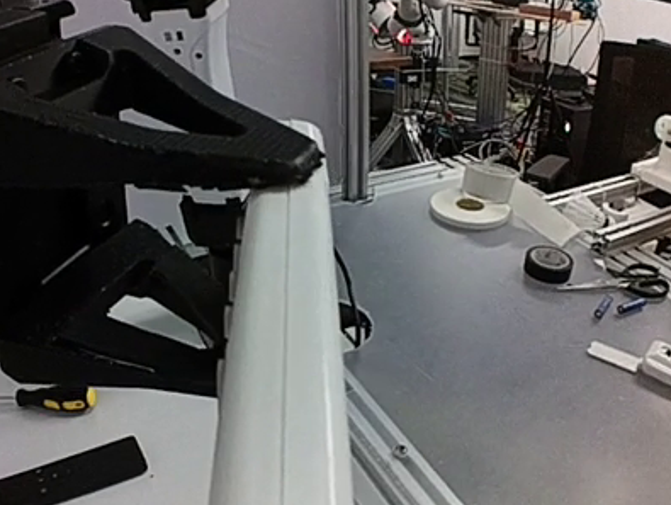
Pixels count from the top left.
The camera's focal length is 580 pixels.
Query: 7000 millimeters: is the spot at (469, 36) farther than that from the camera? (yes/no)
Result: no
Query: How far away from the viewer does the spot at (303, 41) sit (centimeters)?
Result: ~75.1 centimeters
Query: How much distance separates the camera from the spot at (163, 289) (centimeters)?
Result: ~17.3 centimeters
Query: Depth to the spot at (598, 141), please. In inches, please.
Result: ~64.3 inches
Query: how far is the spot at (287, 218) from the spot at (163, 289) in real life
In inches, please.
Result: ~3.3 inches
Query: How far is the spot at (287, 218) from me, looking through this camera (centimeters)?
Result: ~10.3 centimeters
